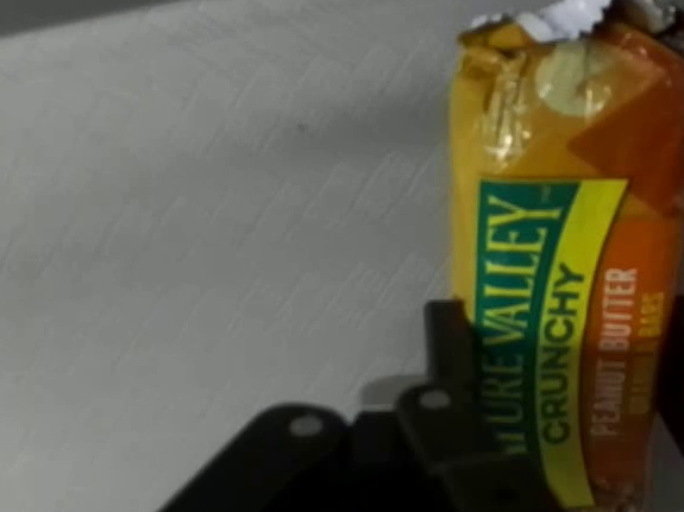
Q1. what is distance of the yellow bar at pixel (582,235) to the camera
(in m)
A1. roughly 0.140 m

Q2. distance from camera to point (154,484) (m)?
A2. roughly 0.222 m

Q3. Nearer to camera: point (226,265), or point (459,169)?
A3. point (459,169)

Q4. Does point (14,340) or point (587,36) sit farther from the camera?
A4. point (14,340)

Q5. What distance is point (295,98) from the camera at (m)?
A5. roughly 0.184 m

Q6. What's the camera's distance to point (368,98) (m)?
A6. roughly 0.183 m

